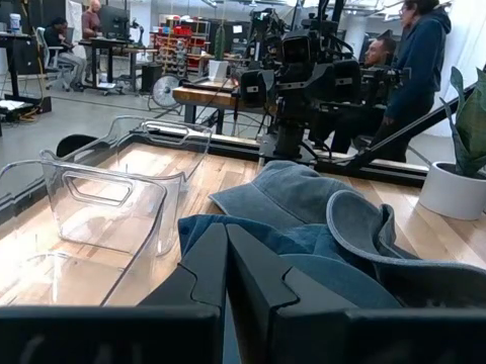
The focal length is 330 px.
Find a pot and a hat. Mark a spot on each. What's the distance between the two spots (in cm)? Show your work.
Pot: pixel (455, 195), depth ≈ 56.4 cm
Hat: pixel (436, 283), depth ≈ 26.1 cm
Offset in the image plane ≈ 26.1 cm
Depth offset = 56.4 − 26.1 = 30.3 cm
Straight-line distance = √(offset in the image plane² + depth offset²) = √(26.1² + 30.3²) = 40.0 cm
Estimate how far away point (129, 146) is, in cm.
80.1
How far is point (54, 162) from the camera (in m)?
0.35
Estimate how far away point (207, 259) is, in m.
0.08
